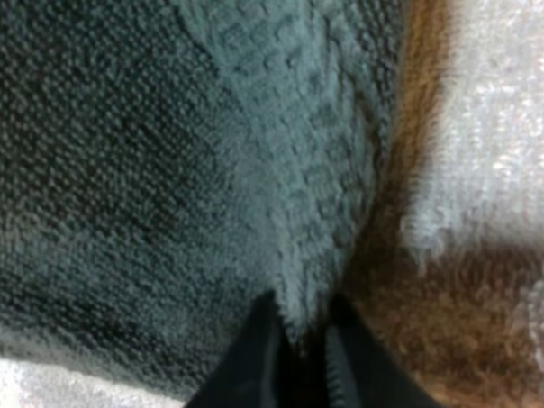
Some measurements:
- the surface at (75, 96)-the surface at (352, 58) closer to camera: The surface at (352, 58).
- the surface at (111, 222) range from camera: 13.5 centimetres.
- the surface at (71, 186) or the surface at (315, 193) in front: The surface at (315, 193).
- the surface at (280, 137) camera range: 11.6 centimetres.
- the surface at (414, 211) depth: 11.8 centimetres.
- the surface at (75, 96) to the surface at (352, 58) straight line: 6.5 centimetres.
